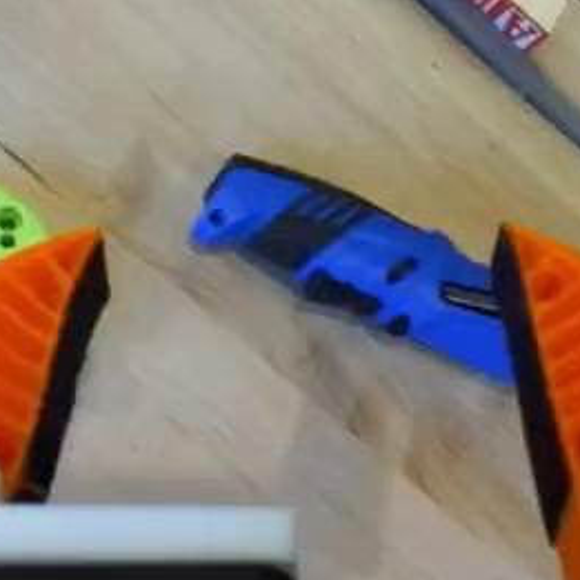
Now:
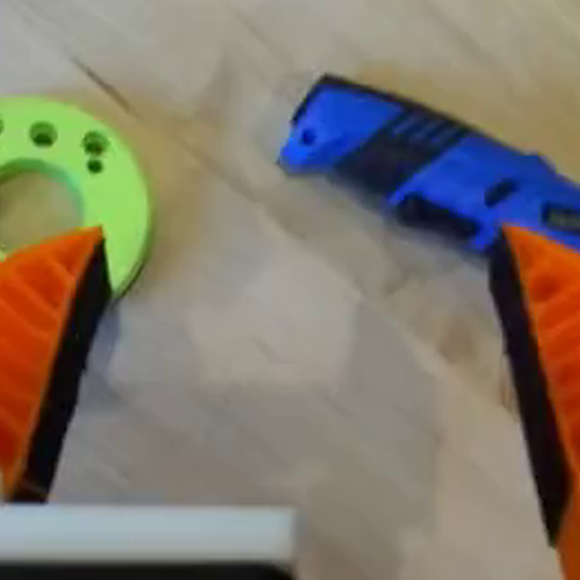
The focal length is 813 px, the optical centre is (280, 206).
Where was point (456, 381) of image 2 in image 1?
[364, 449]
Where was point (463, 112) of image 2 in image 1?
[366, 192]
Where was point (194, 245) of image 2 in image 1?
[106, 318]
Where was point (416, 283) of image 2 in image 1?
[325, 353]
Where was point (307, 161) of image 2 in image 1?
[217, 238]
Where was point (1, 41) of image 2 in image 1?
out of view
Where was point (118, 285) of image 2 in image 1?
hidden
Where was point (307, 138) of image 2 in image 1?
[218, 216]
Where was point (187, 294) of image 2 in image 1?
[98, 367]
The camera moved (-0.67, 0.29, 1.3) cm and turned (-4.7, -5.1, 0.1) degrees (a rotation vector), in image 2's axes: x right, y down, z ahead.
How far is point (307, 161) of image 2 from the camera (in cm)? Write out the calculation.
Same point in image 1: (217, 238)
Lens distortion: small
With the camera's turn undone = (217, 238) rotated by (4.7, 5.1, -0.1) degrees = (290, 171)
Shift in x = 290 - 307 = -17 px
Pixels from centre = 290 - 280 = 10 px
Depth = (focal length * move right - pixels from centre * move ahead) / shift = (813 * (-0.67) - 10 * 1.3) / (-17) = (-544.71 - 13) / (-17) = -557.71 / (-17) = 32.8 cm
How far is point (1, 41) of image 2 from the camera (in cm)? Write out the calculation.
Same point in image 1: out of view, so can't triangulate
Estimated depth: about 32.4 cm
